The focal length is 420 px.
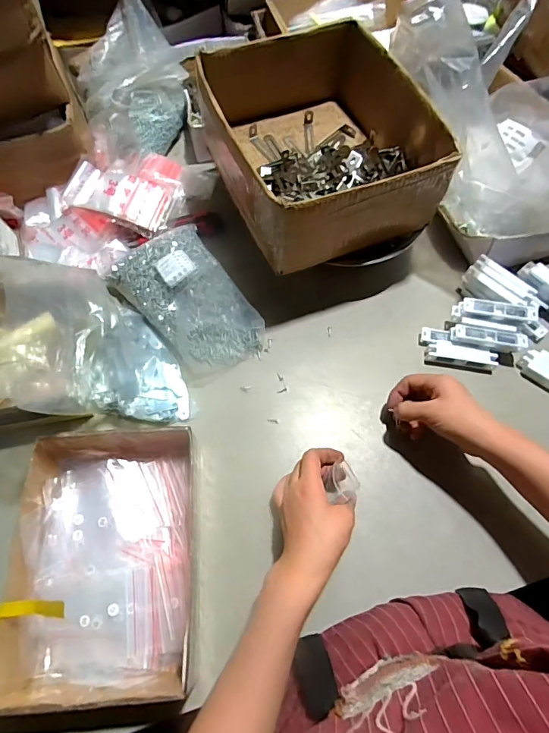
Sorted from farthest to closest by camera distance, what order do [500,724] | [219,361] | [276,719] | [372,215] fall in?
[219,361] → [372,215] → [276,719] → [500,724]

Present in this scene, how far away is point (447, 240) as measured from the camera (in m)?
0.659

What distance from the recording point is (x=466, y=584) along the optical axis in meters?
0.459

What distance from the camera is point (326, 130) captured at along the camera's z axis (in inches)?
26.42

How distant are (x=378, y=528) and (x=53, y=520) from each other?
37.2 centimetres

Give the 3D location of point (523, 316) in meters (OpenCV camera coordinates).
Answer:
(0.337, -0.067, 0.570)

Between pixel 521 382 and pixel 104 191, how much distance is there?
2.199 feet

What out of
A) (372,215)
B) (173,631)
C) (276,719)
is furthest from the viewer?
(372,215)

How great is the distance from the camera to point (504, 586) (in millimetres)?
464

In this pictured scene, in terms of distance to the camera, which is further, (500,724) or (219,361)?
(219,361)

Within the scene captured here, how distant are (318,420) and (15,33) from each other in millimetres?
587

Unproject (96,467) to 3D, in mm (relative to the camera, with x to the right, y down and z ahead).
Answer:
(-214, 121, 507)

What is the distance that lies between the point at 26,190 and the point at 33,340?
13.44 inches

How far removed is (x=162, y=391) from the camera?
21.89 inches

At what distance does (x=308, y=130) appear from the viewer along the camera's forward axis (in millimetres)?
674

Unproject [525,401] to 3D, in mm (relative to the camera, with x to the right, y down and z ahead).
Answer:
(353, 48, 591)

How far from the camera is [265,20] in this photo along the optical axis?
757 millimetres

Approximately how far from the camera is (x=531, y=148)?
599 millimetres

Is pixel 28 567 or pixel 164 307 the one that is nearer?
pixel 28 567

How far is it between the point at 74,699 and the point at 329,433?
36.7 cm

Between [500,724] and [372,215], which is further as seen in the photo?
[372,215]

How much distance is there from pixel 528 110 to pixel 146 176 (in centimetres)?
60.0

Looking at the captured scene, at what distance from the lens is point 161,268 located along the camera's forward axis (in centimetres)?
56.0
